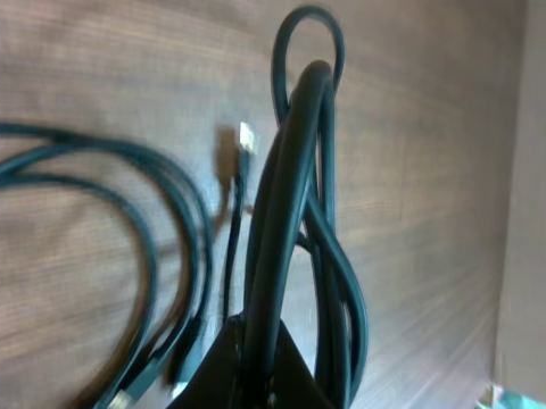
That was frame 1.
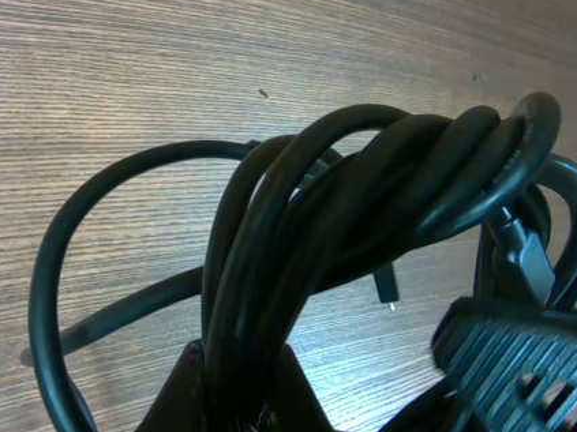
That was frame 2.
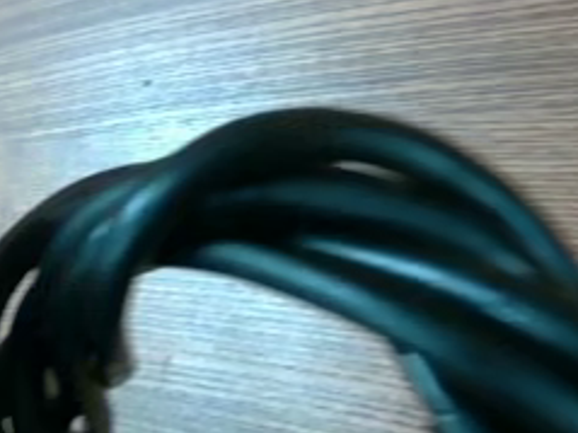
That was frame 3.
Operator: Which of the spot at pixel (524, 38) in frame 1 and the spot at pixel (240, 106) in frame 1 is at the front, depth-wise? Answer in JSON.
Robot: {"estimate": "spot at pixel (240, 106) in frame 1"}
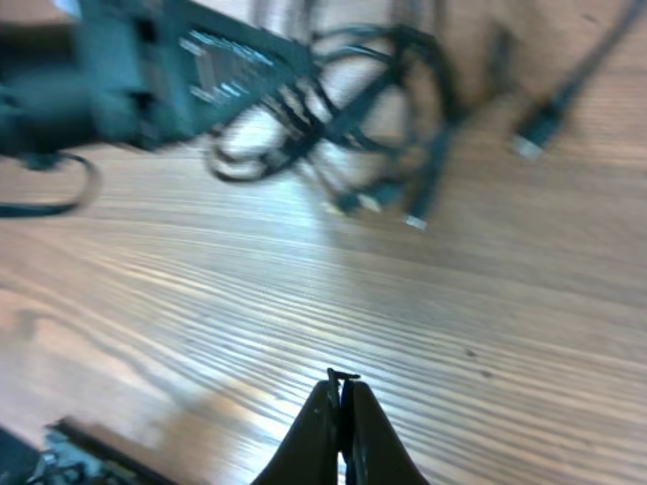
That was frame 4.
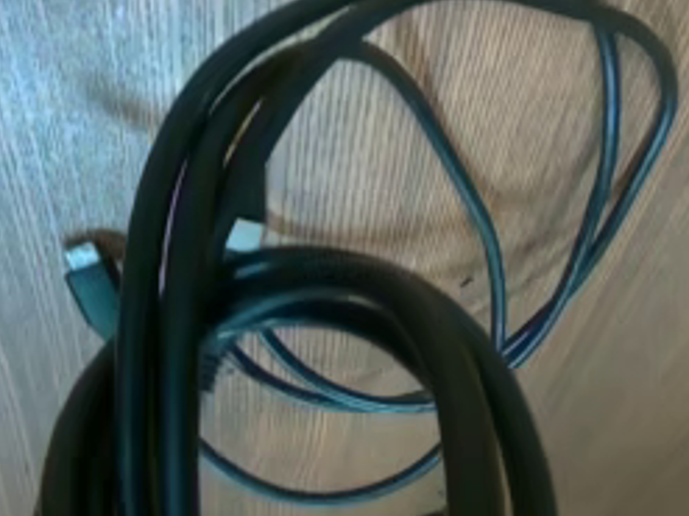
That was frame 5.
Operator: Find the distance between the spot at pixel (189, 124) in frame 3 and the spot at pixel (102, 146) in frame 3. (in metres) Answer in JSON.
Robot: {"estimate_m": 0.046}
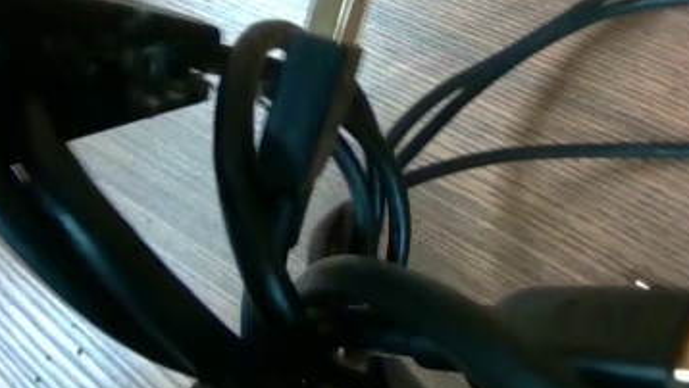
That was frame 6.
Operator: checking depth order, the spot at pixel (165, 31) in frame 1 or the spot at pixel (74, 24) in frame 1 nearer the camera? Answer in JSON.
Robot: {"estimate": "spot at pixel (74, 24) in frame 1"}
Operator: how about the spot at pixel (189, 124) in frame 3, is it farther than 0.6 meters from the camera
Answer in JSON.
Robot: {"estimate": false}
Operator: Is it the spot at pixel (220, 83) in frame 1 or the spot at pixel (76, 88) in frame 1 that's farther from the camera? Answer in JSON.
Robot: {"estimate": "spot at pixel (220, 83) in frame 1"}
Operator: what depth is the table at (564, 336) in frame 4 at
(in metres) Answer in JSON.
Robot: {"estimate_m": 0.271}
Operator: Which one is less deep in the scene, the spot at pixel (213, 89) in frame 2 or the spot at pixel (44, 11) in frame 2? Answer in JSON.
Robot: {"estimate": "spot at pixel (44, 11) in frame 2"}
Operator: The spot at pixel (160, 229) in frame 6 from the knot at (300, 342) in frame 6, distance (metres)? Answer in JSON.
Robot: {"estimate_m": 0.232}
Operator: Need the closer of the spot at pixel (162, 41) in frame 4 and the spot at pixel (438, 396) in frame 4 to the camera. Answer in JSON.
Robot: {"estimate": "spot at pixel (162, 41) in frame 4"}
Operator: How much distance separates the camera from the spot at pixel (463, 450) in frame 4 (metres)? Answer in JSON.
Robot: {"estimate_m": 0.307}
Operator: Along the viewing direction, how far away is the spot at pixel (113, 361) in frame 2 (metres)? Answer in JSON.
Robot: {"estimate_m": 0.223}
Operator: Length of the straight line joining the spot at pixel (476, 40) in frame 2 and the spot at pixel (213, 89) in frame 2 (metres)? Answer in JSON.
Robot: {"estimate_m": 0.257}
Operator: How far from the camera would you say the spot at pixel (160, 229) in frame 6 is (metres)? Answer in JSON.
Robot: {"estimate_m": 0.311}
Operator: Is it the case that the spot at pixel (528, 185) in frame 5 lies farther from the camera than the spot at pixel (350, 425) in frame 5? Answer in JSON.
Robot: {"estimate": false}
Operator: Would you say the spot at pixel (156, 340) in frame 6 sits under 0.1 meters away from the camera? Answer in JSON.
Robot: {"estimate": true}
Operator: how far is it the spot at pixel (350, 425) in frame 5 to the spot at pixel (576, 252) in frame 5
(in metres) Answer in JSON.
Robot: {"estimate_m": 0.149}
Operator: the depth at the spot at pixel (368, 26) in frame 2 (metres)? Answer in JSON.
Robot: {"estimate_m": 0.311}
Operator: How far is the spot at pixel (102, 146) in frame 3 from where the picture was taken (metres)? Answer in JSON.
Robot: {"estimate_m": 0.327}
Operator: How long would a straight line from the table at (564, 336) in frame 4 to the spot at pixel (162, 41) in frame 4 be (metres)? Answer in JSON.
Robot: {"estimate_m": 0.280}
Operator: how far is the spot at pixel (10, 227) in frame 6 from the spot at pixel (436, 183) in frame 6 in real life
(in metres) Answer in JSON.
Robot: {"estimate_m": 0.208}
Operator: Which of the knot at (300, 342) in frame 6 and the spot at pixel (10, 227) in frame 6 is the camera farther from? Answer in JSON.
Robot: {"estimate": "knot at (300, 342) in frame 6"}
